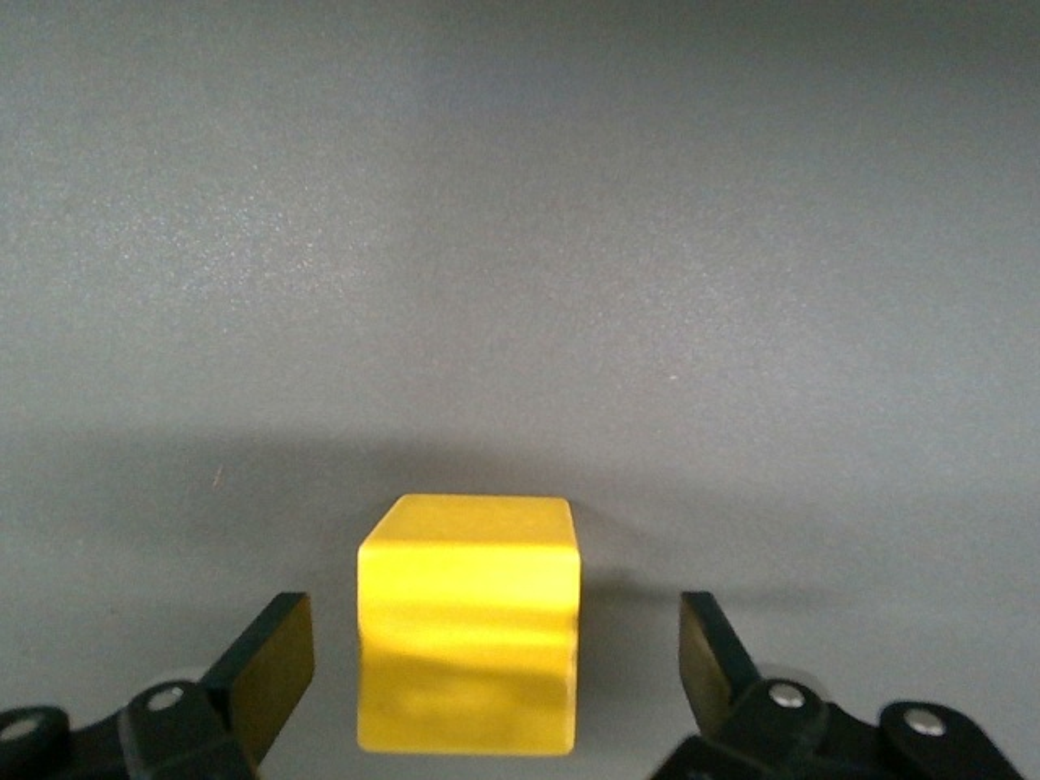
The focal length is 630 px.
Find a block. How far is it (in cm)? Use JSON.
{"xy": [467, 577], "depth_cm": 13.6}
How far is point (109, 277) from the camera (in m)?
0.187
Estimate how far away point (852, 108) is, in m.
0.183
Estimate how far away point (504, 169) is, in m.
0.185
